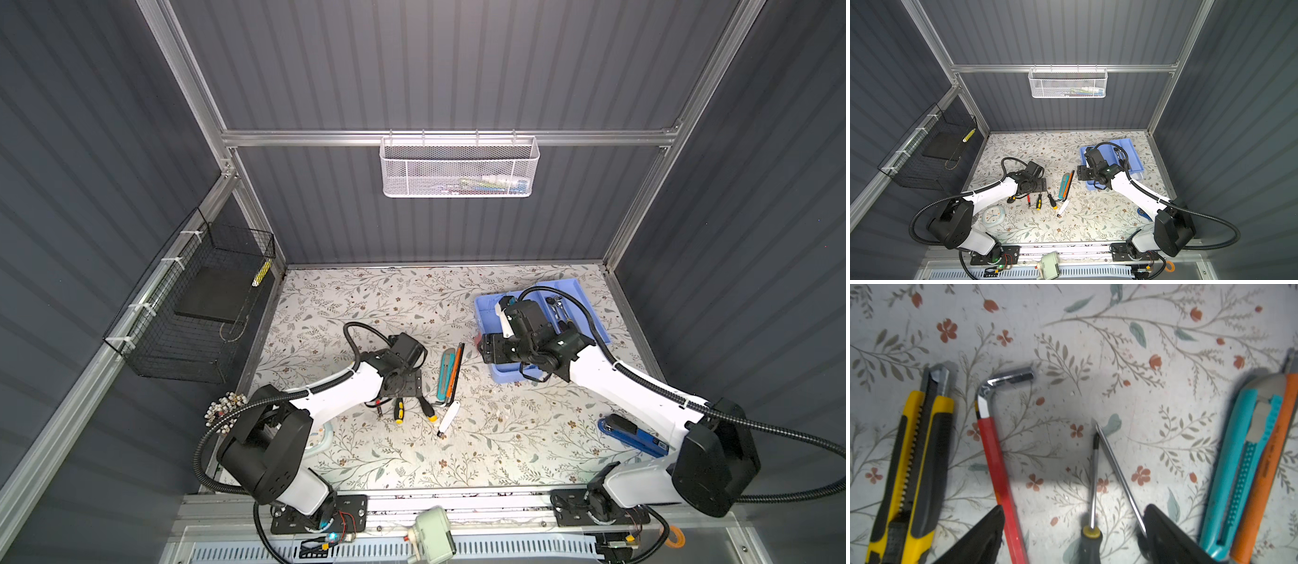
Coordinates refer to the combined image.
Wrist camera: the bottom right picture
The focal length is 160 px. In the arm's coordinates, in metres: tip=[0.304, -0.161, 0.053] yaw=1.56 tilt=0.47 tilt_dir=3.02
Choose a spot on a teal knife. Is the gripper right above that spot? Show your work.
Teal knife: pixel (1242, 468)
Going straight down, the gripper lands at: (1069, 487)
Gap right in the image ≈ 0.148 m
Gap up in the image ≈ 0.015 m
Image right, in the arm's axes = (cos(yaw), sin(yaw)) = (cos(1.56), sin(1.56)) = (0.011, 1.000)
Image up, in the arm's axes = (-sin(yaw), cos(yaw)) = (-1.000, 0.011)
Move = gap right * image right + gap up * image up = 0.148 * (0.011, 1.000) + 0.015 * (-1.000, 0.011) = (-0.013, 0.148) m
Goal = tip + move = (0.304, -0.161) + (-0.013, 0.148) = (0.291, -0.013) m
Length of the move = sqrt((-0.013)^2 + 0.148^2) = 0.149 m
Lined up (within 0.02 m)? 0.149 >= 0.02, so no
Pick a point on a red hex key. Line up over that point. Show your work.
Red hex key: pixel (995, 454)
Going straight down, the gripper lands at: (1069, 487)
Gap right in the image ≈ -0.058 m
Gap up in the image ≈ 0.029 m
Image right, in the arm's axes = (cos(yaw), sin(yaw)) = (cos(1.56), sin(1.56)) = (0.011, 1.000)
Image up, in the arm's axes = (-sin(yaw), cos(yaw)) = (-1.000, 0.011)
Move = gap right * image right + gap up * image up = -0.058 * (0.011, 1.000) + 0.029 * (-1.000, 0.011) = (-0.030, -0.058) m
Goal = tip + move = (0.304, -0.161) + (-0.030, -0.058) = (0.274, -0.219) m
Length of the move = sqrt((-0.030)^2 + (-0.058)^2) = 0.065 m
Lined up to begin with (within 0.02 m)? 0.065 >= 0.02, so no
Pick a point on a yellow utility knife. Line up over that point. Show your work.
Yellow utility knife: pixel (913, 468)
Going straight down, the gripper lands at: (1069, 487)
Gap right in the image ≈ -0.119 m
Gap up in the image ≈ 0.020 m
Image right, in the arm's axes = (cos(yaw), sin(yaw)) = (cos(1.56), sin(1.56)) = (0.011, 1.000)
Image up, in the arm's axes = (-sin(yaw), cos(yaw)) = (-1.000, 0.011)
Move = gap right * image right + gap up * image up = -0.119 * (0.011, 1.000) + 0.020 * (-1.000, 0.011) = (-0.021, -0.119) m
Goal = tip + move = (0.304, -0.161) + (-0.021, -0.119) = (0.283, -0.280) m
Length of the move = sqrt((-0.021)^2 + (-0.119)^2) = 0.121 m
Lined up to begin with (within 0.02 m)? 0.121 >= 0.02, so no
